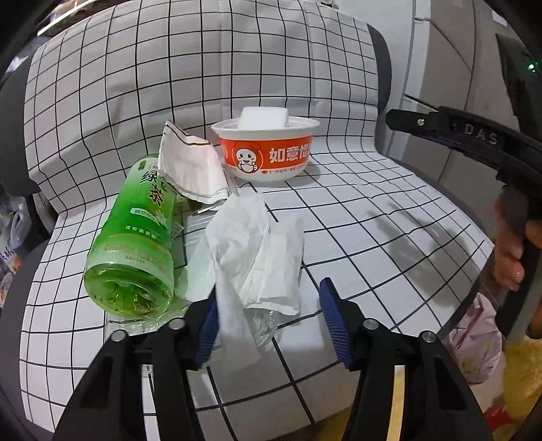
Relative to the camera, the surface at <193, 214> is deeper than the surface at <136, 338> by 15 centimeters.
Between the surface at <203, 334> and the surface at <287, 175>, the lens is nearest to the surface at <203, 334>.
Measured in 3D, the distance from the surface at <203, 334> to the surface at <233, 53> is 33 centimeters.
